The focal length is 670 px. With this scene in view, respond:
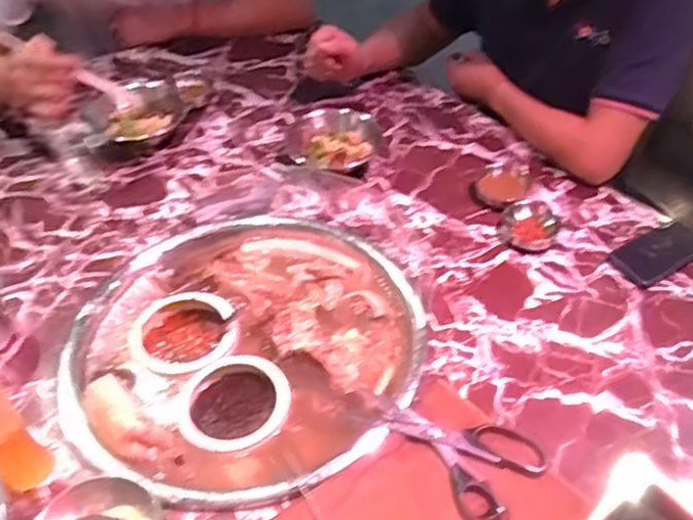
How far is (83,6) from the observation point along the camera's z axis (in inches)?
56.07

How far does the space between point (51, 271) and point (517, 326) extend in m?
0.65

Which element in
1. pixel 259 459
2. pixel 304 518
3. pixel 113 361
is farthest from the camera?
pixel 113 361

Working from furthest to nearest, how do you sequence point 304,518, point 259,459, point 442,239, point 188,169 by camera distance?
point 188,169 > point 442,239 > point 259,459 > point 304,518

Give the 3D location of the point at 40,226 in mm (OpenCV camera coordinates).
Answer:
(-440, -45, 1077)

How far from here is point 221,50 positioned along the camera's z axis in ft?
4.68

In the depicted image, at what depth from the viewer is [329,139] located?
43.82 inches

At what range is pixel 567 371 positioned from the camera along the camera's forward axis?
32.44 inches

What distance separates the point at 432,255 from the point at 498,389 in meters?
0.25

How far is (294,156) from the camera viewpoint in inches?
44.76

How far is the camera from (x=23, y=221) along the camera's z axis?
1.09 m

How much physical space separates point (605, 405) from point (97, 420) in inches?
23.34

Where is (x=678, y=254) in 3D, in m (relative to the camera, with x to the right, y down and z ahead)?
(0.514, -0.009, 0.980)

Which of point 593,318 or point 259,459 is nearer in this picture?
point 259,459

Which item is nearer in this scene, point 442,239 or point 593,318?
point 593,318

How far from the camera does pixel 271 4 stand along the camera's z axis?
4.875 feet

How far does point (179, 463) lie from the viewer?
0.76 m

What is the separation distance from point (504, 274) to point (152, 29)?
0.95m

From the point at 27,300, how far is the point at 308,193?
1.364 feet

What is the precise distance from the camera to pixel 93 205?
1.10 metres

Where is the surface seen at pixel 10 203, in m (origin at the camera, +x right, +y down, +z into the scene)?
(-0.497, -0.080, 1.118)

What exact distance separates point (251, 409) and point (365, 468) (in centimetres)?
17.8
